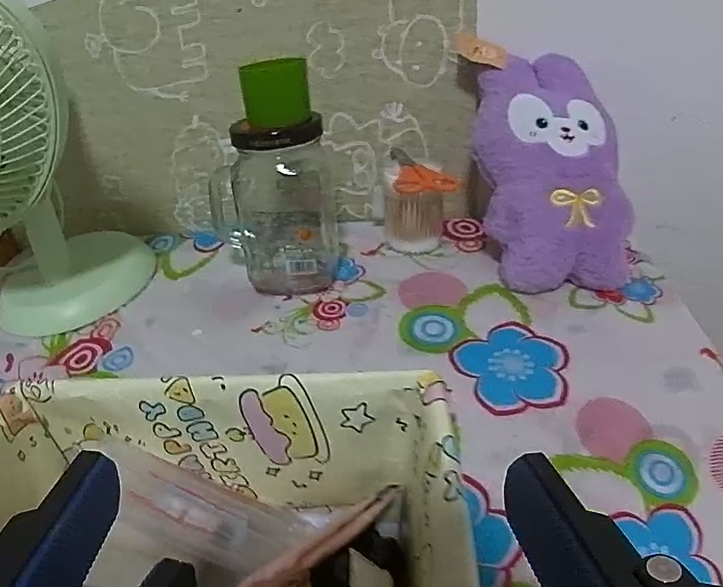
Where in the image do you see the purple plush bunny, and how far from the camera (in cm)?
(557, 175), 39.5 cm

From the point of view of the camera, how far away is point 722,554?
0.206m

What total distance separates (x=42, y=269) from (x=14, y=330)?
0.066m

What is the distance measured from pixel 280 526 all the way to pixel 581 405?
0.203 metres

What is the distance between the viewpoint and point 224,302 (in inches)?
16.88

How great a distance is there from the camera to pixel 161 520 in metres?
0.189

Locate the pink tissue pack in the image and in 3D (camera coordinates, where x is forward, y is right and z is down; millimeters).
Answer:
(315, 550), at (175, -15, 94)

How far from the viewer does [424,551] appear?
163mm

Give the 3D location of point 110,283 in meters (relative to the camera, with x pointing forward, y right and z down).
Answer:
(0.437, -0.226, -0.011)

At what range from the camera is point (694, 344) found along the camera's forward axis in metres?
0.350

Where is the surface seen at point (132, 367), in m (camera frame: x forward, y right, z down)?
(0.361, -0.169, 0.054)

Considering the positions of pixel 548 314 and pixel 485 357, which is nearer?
pixel 485 357

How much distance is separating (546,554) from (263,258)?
0.350 m

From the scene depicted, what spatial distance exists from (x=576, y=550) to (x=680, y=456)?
24.9cm

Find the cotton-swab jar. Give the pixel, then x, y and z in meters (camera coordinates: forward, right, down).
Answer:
(412,210), at (0.456, 0.045, -0.073)

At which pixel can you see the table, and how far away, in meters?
[612,346], 0.356 meters

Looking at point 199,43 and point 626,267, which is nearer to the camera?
point 626,267

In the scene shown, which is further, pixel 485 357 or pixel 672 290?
pixel 672 290

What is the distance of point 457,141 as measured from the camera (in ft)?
1.658

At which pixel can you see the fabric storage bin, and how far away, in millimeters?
[450,550], 142 millimeters

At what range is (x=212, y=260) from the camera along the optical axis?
0.493 m

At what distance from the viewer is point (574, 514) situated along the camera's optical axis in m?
0.088

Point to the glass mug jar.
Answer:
(286, 210)
